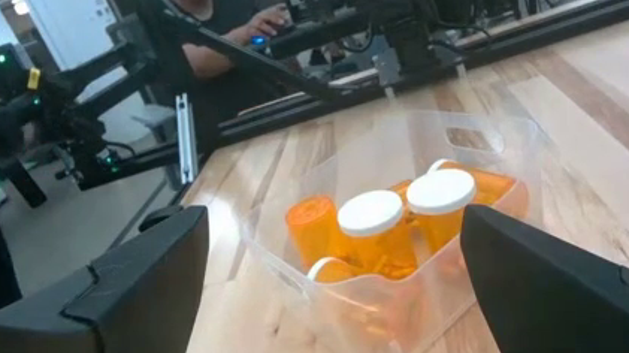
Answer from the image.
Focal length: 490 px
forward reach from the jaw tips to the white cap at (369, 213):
0.19 m
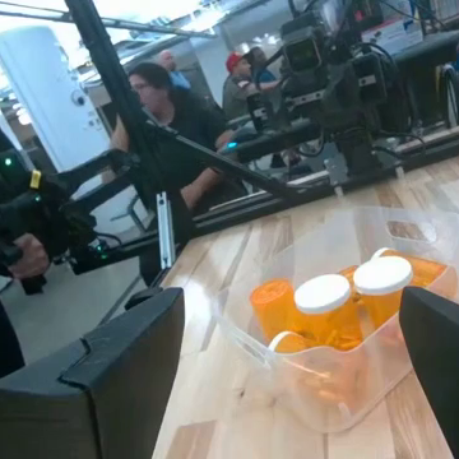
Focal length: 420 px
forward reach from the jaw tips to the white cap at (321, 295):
0.18 m
